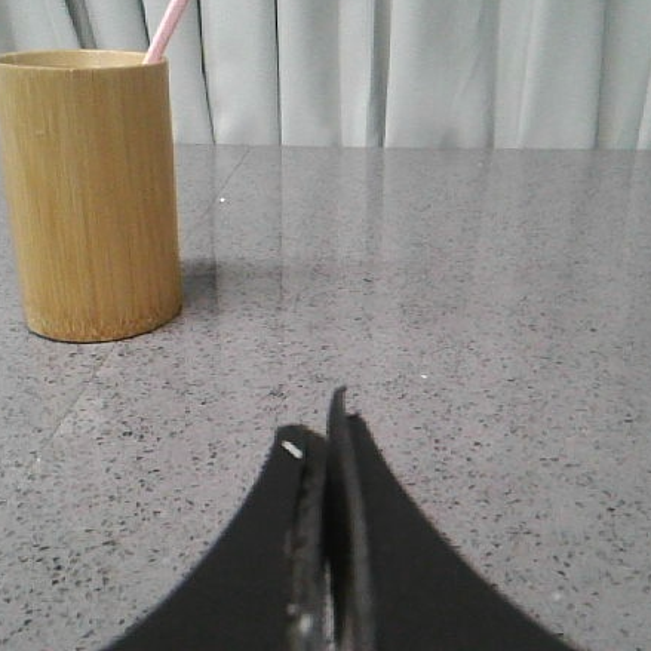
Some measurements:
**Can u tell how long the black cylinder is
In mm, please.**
Not visible

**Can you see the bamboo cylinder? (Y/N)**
Y

